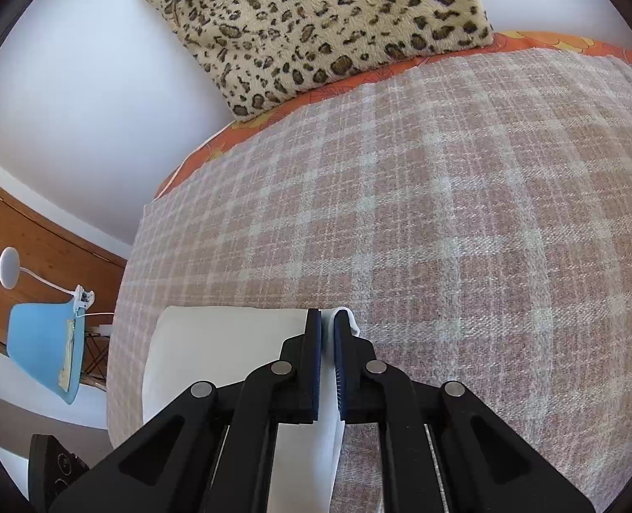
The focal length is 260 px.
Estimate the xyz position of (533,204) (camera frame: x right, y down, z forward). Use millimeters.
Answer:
(106, -25, 89)

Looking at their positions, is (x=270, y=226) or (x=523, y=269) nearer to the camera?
(x=523, y=269)

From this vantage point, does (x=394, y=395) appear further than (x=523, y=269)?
No

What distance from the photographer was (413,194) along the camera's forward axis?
0.135 m

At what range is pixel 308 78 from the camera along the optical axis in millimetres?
241

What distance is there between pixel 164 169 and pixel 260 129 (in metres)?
0.509

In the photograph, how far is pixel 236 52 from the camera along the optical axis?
0.793 ft

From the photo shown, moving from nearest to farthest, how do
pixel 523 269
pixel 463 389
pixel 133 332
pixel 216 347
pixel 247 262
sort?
pixel 463 389
pixel 523 269
pixel 216 347
pixel 247 262
pixel 133 332

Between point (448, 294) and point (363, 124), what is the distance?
0.485 feet

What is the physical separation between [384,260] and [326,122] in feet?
0.494

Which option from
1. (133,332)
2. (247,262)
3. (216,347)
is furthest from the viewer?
(133,332)

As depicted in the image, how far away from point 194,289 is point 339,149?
180 millimetres

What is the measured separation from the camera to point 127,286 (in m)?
0.384

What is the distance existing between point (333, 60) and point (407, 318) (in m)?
0.263

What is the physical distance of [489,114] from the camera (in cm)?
12.0

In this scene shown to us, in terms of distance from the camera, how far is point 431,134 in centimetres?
14.1

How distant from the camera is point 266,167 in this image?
0.233 m

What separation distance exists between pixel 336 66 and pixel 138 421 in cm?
47.2

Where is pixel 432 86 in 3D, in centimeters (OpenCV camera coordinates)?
(9.2, -13.5, 15.6)

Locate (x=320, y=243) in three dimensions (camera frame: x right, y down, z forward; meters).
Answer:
(0.003, -0.008, 0.160)

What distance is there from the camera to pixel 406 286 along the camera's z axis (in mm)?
116

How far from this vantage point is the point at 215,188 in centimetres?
28.5

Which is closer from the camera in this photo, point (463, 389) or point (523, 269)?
point (463, 389)
